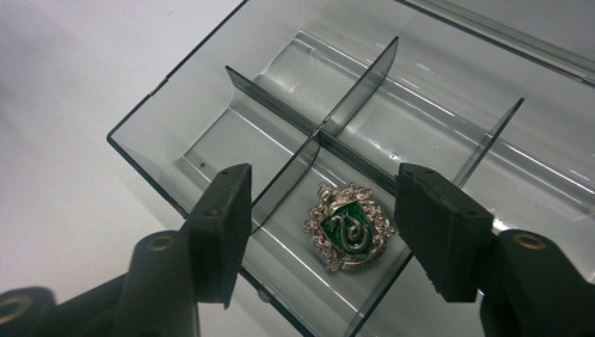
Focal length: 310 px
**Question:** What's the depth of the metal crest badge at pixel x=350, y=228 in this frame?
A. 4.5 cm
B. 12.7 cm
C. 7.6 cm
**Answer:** B

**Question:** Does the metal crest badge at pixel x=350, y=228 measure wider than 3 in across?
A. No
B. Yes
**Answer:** A

